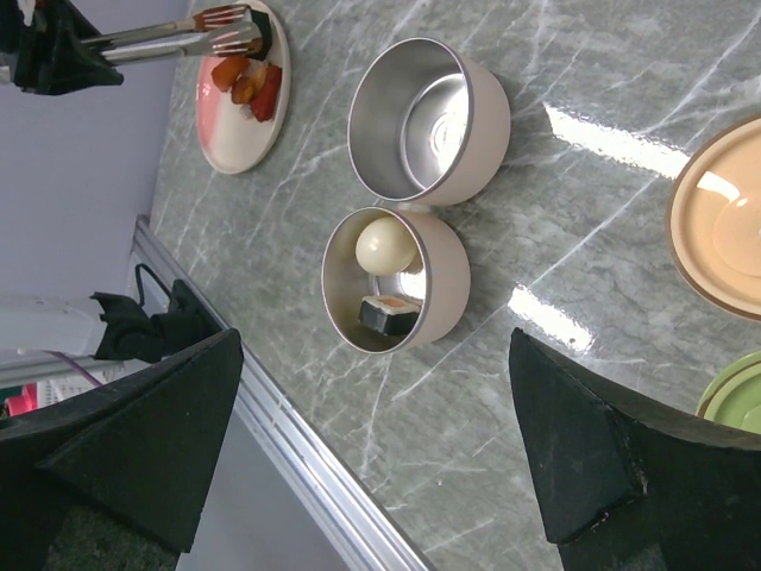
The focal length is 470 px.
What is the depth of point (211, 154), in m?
0.632
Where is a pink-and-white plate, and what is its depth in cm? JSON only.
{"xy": [236, 142], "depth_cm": 59.9}
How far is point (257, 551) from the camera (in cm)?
62.0
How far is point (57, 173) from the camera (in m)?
0.725
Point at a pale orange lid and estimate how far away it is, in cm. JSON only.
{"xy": [715, 214], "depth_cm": 26.0}
